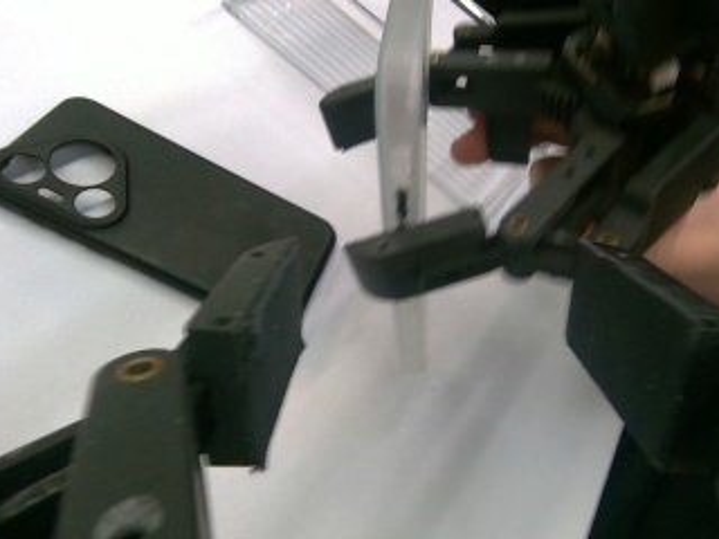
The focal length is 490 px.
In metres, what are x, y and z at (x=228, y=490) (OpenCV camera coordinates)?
(-0.056, 0.095, 0.212)

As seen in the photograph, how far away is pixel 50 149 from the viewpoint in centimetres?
25.1

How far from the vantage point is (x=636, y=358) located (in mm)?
81

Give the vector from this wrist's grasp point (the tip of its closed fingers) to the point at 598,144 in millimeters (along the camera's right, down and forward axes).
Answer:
(56, -40, 32)

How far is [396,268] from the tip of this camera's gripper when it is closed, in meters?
0.027

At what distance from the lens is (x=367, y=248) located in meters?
0.140

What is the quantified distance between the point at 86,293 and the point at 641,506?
0.322m

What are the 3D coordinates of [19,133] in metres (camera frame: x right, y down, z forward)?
(-0.176, -0.070, 0.261)

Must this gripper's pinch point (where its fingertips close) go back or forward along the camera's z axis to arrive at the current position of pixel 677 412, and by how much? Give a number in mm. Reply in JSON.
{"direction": "back", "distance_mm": 40}

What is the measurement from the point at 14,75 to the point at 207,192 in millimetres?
125

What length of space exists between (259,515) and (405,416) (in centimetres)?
8.5

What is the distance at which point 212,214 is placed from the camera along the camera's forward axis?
0.265 m

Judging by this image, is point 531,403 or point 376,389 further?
point 531,403

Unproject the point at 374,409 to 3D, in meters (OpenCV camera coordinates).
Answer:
(0.008, 0.072, 0.252)

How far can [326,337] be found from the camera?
263mm

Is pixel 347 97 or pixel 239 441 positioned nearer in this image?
pixel 239 441

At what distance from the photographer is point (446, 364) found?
27.9cm

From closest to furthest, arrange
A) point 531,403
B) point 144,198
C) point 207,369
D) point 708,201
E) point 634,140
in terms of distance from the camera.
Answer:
point 207,369 < point 634,140 < point 708,201 < point 144,198 < point 531,403

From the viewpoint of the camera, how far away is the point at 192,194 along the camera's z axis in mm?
267

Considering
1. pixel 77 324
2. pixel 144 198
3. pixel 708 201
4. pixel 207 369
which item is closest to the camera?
pixel 207 369

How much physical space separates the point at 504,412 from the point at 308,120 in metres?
0.227

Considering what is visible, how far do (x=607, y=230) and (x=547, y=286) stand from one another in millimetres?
206

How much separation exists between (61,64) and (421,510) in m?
0.317

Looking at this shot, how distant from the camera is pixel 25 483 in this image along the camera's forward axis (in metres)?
0.063

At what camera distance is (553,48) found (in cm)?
18.9

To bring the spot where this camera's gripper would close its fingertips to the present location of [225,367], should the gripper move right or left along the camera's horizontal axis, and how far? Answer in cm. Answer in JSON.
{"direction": "left", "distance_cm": 3.5}

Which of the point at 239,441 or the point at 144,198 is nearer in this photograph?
the point at 239,441
